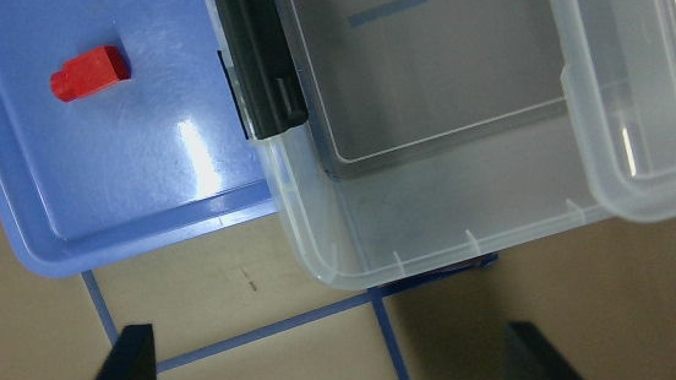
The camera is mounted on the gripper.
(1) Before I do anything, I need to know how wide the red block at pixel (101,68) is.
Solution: 0.030 meters.
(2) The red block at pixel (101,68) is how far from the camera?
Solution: 0.459 meters.
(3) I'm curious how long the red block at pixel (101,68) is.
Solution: 0.063 meters.
